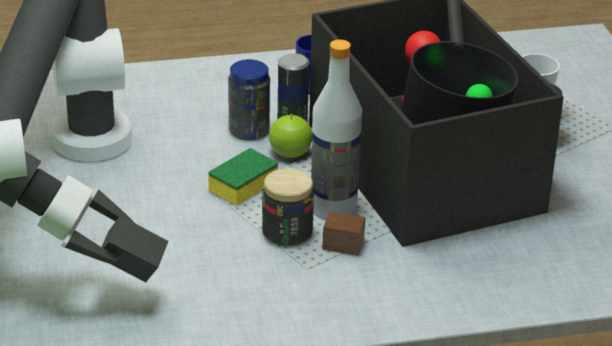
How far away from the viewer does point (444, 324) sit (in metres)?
2.244

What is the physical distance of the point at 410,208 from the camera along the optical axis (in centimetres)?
236.0

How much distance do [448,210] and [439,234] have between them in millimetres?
46

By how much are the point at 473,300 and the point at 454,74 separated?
0.405 m

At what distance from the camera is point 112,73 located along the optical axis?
250.3 centimetres

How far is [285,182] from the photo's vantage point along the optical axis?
7.748 ft

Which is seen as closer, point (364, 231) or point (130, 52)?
point (364, 231)

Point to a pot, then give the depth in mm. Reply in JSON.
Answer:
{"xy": [455, 76], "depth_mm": 2496}

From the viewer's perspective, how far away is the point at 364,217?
238.3 centimetres

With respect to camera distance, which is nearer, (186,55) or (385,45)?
(385,45)

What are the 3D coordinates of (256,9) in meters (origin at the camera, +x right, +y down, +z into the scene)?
(-0.155, -0.514, 4.836)

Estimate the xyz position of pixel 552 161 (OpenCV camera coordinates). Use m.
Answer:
(0.389, -0.018, 2.424)

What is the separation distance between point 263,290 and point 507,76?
52.4 centimetres

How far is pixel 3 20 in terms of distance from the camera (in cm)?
474.0

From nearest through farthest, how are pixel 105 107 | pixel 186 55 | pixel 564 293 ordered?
pixel 564 293
pixel 105 107
pixel 186 55

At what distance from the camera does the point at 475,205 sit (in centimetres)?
241.0

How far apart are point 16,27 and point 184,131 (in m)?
0.425

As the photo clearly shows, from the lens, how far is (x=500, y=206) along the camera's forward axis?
243.3 cm
